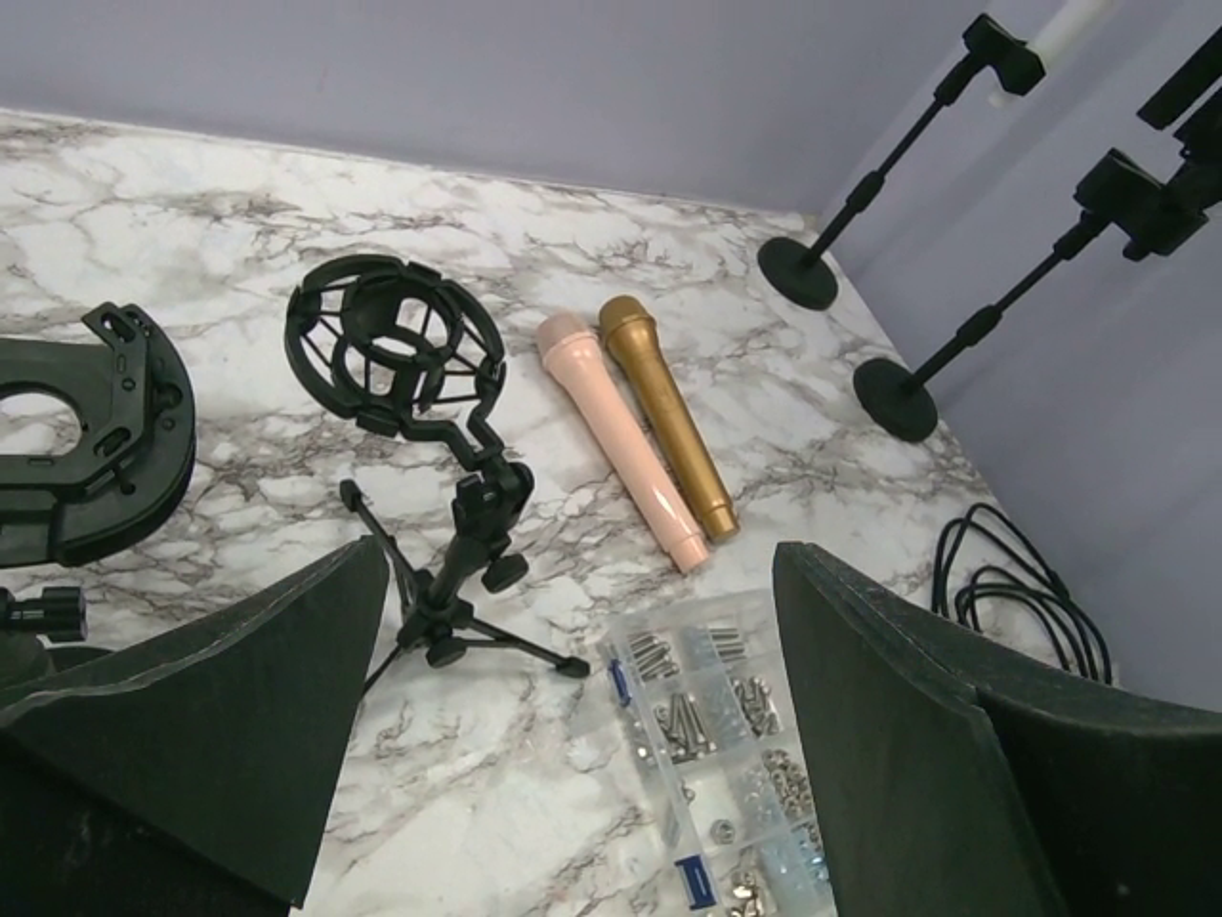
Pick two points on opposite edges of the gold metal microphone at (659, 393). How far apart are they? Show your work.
Physical size: about 23.1 cm
Edge pixels: (613, 299), (730, 535)
Size in pixels = sqrt((730 - 613)^2 + (535 - 299)^2) = 263 px
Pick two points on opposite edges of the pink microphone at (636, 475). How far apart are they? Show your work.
Physical size: about 23.1 cm
Edge pixels: (551, 317), (688, 571)
Size in pixels = sqrt((688 - 551)^2 + (571 - 317)^2) = 289 px
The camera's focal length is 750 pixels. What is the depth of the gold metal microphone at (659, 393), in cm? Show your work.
Depth = focal length * physical size / size in pixels = 750 * 23.1 / 263 = 65.9 cm
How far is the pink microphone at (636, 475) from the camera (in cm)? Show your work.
Depth = focal length * physical size / size in pixels = 750 * 23.1 / 289 = 59.9 cm
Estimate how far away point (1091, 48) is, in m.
0.75
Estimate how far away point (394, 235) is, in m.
0.64
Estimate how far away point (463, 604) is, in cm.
40.9
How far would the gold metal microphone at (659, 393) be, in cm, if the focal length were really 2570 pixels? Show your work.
Depth = focal length * physical size / size in pixels = 2570 * 23.1 / 263 = 225.7 cm
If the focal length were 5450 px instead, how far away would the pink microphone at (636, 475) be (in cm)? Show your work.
Depth = focal length * physical size / size in pixels = 5450 * 23.1 / 289 = 435.6 cm
